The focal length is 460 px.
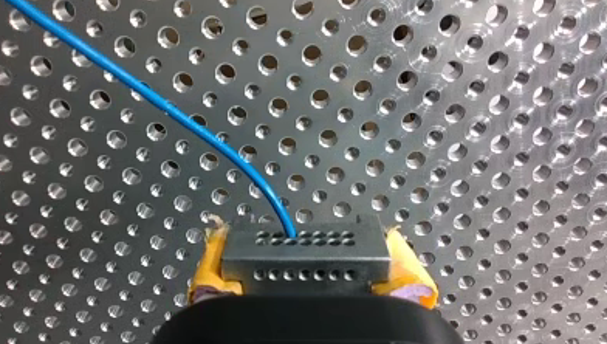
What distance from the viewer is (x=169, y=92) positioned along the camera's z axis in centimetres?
21.6

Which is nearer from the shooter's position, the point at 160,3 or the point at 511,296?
the point at 160,3

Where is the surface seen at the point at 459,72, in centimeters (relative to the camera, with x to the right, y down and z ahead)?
(7.1, -4.5, 21.5)

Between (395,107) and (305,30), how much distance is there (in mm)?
55

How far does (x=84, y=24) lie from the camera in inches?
8.00

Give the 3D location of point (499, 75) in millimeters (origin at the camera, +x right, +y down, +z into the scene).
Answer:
(88, -44, 214)

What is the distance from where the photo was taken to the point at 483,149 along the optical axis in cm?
22.9

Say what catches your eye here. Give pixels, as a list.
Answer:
- grey connector (304,244)
- blue cable (177,113)

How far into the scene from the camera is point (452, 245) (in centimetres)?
25.2

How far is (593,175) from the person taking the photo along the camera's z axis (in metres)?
0.236

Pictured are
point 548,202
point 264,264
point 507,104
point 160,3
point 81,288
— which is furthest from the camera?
point 81,288

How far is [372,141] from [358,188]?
0.027 m

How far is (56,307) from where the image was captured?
0.269 metres

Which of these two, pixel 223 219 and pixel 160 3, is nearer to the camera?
pixel 160 3

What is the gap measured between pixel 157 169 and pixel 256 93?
0.063m

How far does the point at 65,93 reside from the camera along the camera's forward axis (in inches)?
8.50

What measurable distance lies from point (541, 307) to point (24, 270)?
0.968ft

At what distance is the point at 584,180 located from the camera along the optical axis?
0.237 meters
